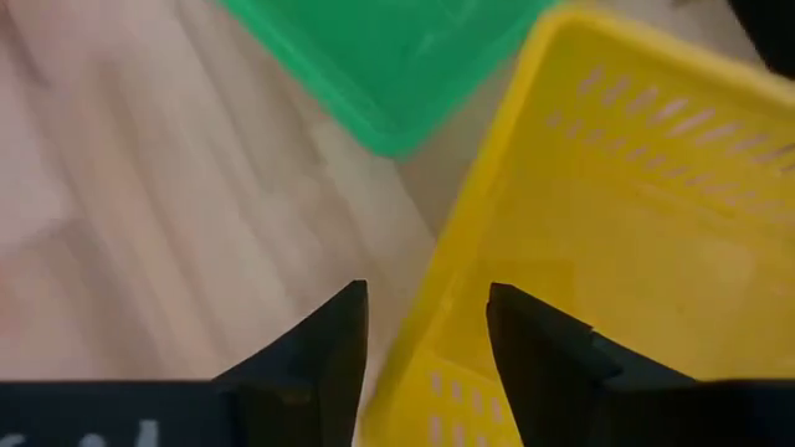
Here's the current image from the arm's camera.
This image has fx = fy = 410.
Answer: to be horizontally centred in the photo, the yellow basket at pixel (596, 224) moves left.
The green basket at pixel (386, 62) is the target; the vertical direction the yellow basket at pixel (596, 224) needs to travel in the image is up.
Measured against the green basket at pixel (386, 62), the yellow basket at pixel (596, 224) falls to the right in the image.
